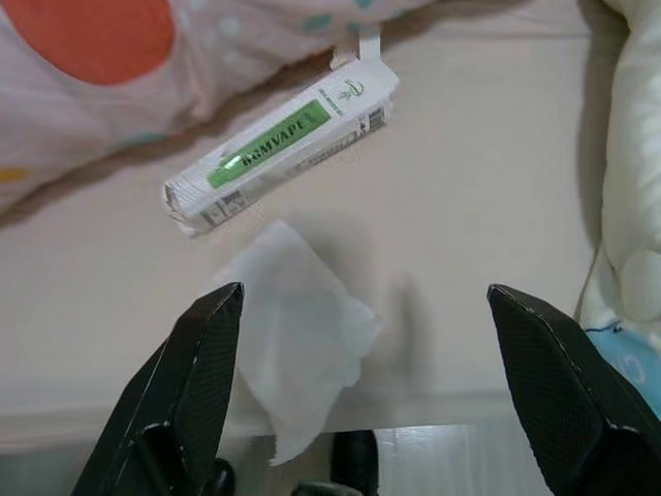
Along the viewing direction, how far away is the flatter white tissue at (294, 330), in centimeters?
20.9 cm

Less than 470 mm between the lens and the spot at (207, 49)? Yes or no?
Yes

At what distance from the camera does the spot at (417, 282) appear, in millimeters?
215 mm

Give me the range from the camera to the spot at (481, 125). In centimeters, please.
24.2 cm

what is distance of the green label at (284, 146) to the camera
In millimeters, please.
227 mm

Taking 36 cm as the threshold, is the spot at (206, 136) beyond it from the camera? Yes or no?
No

